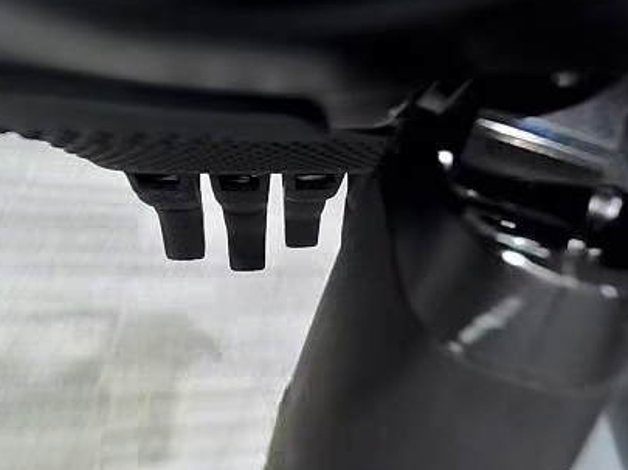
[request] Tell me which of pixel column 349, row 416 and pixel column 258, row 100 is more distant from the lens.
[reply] pixel column 349, row 416
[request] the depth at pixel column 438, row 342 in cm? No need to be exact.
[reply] 7 cm
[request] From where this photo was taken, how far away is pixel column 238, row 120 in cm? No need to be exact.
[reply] 7 cm
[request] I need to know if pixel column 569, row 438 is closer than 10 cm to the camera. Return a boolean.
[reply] true
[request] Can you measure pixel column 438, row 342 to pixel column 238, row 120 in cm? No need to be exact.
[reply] 4 cm
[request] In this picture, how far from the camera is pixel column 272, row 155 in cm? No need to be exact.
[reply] 8 cm
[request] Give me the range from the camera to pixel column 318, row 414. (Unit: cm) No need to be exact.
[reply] 9 cm
